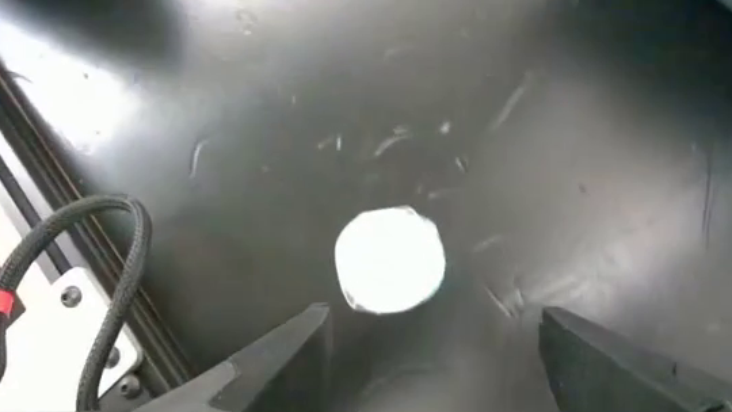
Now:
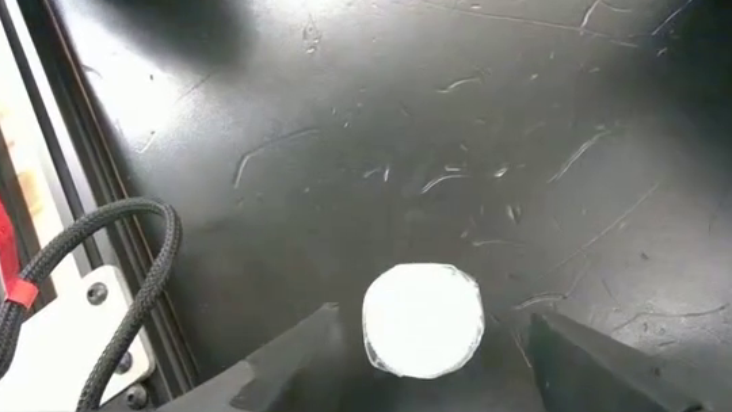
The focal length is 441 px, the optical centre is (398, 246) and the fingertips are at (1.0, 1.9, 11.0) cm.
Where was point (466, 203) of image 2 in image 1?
[418, 161]
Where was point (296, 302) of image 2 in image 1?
[270, 276]
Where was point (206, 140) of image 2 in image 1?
[155, 133]
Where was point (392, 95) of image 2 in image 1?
[333, 67]
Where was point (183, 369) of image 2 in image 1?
[171, 355]
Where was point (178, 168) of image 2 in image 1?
[129, 164]
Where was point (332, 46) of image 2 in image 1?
[267, 25]
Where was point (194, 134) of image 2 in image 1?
[141, 129]
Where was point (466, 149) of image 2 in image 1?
[411, 112]
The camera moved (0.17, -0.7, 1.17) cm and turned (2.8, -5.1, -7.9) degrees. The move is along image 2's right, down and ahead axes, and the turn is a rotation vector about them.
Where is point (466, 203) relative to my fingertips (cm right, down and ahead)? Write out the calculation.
Match in image 1: (418, 161)
Lens distortion: small
Corrected for the turn = (418, 161) rotated by (-2.8, 5.1, 7.9) degrees = (467, 189)
Disparity in y = 189 - 203 = -14 px
Pixels from centre = 189 - 246 = -57 px
Depth = (focal length * move down - pixels from centre * move ahead) / disparity = (441 * (-0.7) - (-57) * 1.17) / (-14) = (-308.7 - (-66.69)) / (-14) = -242.01 / (-14) = 17.3 cm
Right of the camera = (x - centre x) * depth / focal length = (466 - 398) * 17.3 / 441 = 2.7 cm
Down from the camera = (y - centre y) * depth / focal length = (203 - 246) * 17.3 / 441 = -1.7 cm
Offset = (right, down, depth) - fingertips = (2.7, -1.7, 17.3) - (1.0, 1.9, 11.0) = (1.7, -3.6, 6.3) cm
Between the fingers? no
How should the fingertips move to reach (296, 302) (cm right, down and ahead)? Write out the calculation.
Match in image 1: (270, 276)
Lens distortion: small
Corrected for the turn = (270, 276) rotated by (-2.8, 5.1, 7.9) degrees = (307, 282)
Disparity in y = 282 - 302 = -20 px
Pixels from centre = 282 - 246 = 36 px
Depth = (focal length * move down - pixels from centre * move ahead) / disparity = (441 * (-0.7) - 36 * 1.17) / (-20) = (-308.7 - 42.12) / (-20) = -350.82 / (-20) = 17.5 cm
Right of the camera = (x - centre x) * depth / focal length = (296 - 398) * 17.5 / 441 = -4.0 cm
Down from the camera = (y - centre y) * depth / focal length = (302 - 246) * 17.5 / 441 = 2.2 cm
Offset = (right, down, depth) - fingertips = (-4.0, 2.2, 17.5) - (1.0, 1.9, 11.0) = (-5.0, 0.3, 6.5) cm
Between the fingers? no
